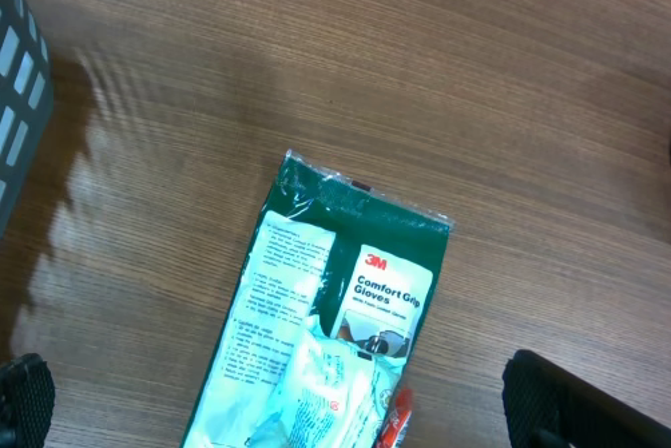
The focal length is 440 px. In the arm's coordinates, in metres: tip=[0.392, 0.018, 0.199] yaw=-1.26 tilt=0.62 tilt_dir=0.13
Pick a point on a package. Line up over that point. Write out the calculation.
Package: pixel (341, 265)
Where the gripper would land: (240, 318)
Gap right in the picture ≈ 0.069 m
Gap up in the picture ≈ 0.036 m
Picture right, in the arm's axes = (cos(yaw), sin(yaw)) = (cos(-1.26), sin(-1.26)) = (0.306, -0.952)
Picture up, in the arm's axes = (-sin(yaw), cos(yaw)) = (0.952, 0.306)
Move = gap right × picture right + gap up × picture up = 0.069 × (0.306, -0.952) + 0.036 × (0.952, 0.306) = (0.055, -0.055) m
New position = tip + move = (0.392, 0.018) + (0.055, -0.055) = (0.447, -0.037) m
Distance to move = √(0.055² + (-0.055)²) = 0.078 m
Already lined up (within 0.02 m)? 0.078 ≥ 0.02, so no
